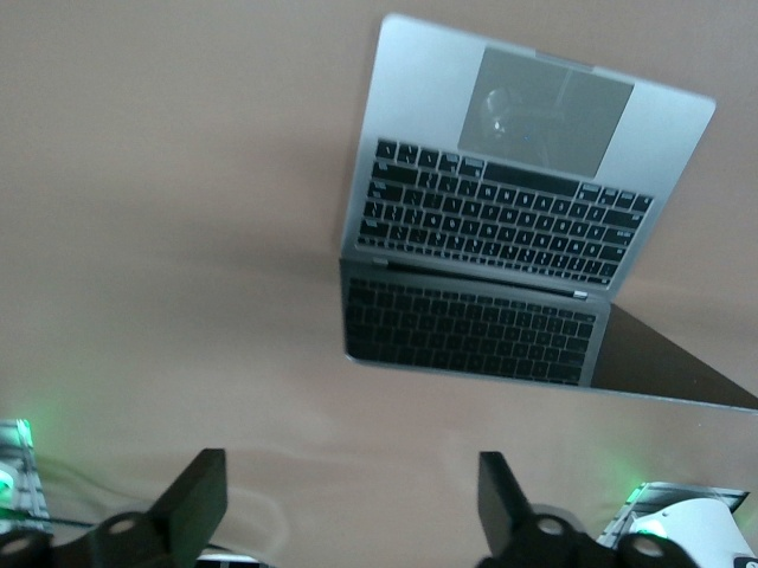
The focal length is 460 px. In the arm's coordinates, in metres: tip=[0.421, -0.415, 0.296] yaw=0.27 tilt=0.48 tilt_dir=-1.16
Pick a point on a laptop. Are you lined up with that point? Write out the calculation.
Laptop: at (521, 212)
Where the gripper would land: (345, 183)
Error right in the image ≈ 0.165 m
Error up in the image ≈ -0.033 m
Image right, in the arm's axes = (cos(yaw), sin(yaw)) = (cos(0.27), sin(0.27)) = (0.964, 0.267)
Image up, in the arm's axes = (-sin(yaw), cos(yaw)) = (-0.267, 0.964)
Move = error right × image right + error up × image up = 0.165 × (0.964, 0.267) + (-0.033) × (-0.267, 0.964) = (0.168, 0.012) m
Goal = tip + move = (0.421, -0.415) + (0.168, 0.012) = (0.589, -0.403) m
Length of the move = √(0.168² + 0.012²) = 0.168 m
Lined up (within 0.02 m)? 0.168 ≥ 0.02, so no
